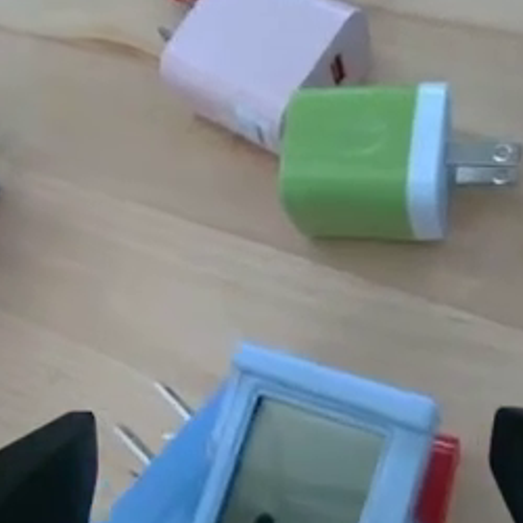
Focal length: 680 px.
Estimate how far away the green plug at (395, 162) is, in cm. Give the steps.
Actual size ≈ 5.5 cm
Edge pixels: (281, 162), (517, 162)
Size in the image = 517 − 281 = 236 px
Distance = focal length × actual size / size in the image = 680 × 5.5 / 236 = 15.8 cm
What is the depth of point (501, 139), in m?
0.180
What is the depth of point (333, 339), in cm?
18.2
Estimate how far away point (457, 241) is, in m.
0.178
